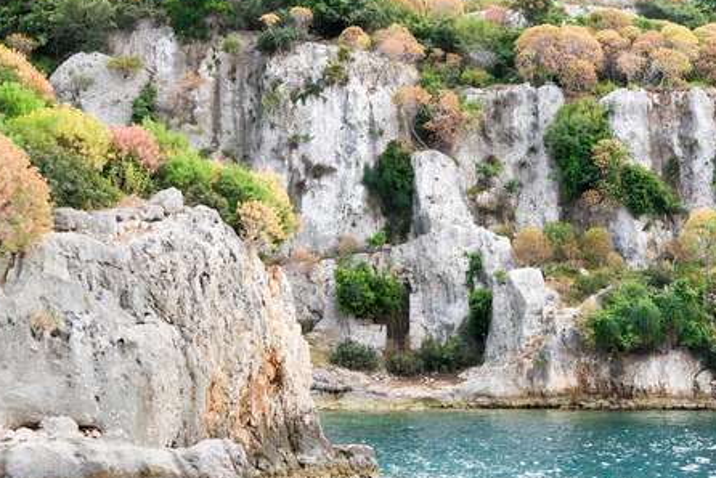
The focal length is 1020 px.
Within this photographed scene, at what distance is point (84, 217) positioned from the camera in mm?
24695

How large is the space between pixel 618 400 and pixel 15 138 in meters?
34.8

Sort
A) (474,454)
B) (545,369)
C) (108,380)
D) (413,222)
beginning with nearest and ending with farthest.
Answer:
(108,380) < (474,454) < (545,369) < (413,222)

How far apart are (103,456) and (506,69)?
54.4 metres

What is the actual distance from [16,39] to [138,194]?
123 feet

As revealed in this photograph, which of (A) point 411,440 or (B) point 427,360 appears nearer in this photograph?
(A) point 411,440

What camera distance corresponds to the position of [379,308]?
57708 mm

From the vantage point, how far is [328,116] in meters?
62.2

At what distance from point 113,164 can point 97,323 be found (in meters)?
8.37

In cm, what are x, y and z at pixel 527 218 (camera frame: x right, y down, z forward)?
(1038, -124, 6261)

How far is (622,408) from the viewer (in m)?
50.5

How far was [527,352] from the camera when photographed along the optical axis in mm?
51946

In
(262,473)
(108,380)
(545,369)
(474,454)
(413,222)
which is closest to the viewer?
(108,380)

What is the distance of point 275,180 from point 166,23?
32.9m

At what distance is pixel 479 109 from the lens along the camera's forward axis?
6342 centimetres

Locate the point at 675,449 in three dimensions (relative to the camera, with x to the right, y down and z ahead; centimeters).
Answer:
(1046, 696, 3409)

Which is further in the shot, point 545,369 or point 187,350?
point 545,369

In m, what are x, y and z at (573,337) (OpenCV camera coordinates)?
(10.91, 4.98, 51.87)

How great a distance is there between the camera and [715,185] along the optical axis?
62.7 m

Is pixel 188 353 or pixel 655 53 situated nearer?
pixel 188 353

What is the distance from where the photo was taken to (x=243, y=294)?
28554 millimetres

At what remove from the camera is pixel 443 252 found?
190 ft

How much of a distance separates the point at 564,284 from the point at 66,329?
37.7m
